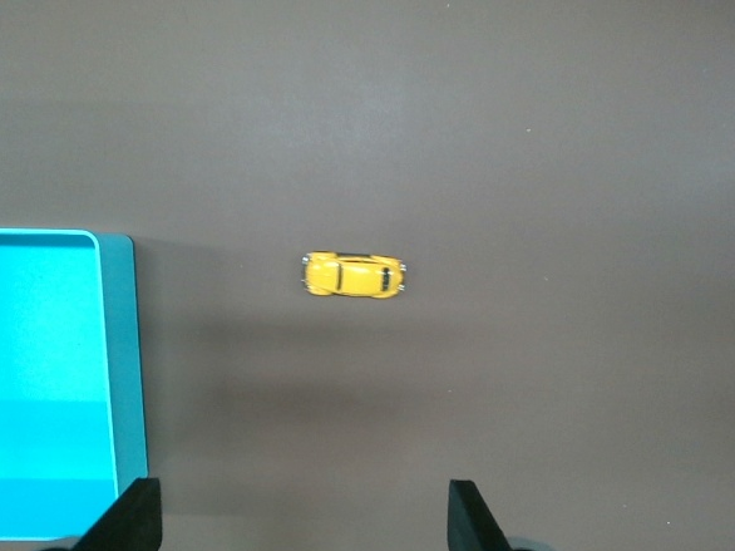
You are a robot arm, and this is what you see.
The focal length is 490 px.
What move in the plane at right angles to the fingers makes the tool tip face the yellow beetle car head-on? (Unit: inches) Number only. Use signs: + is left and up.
-1.1, +2.5
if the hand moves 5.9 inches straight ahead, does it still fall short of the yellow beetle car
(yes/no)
Yes.
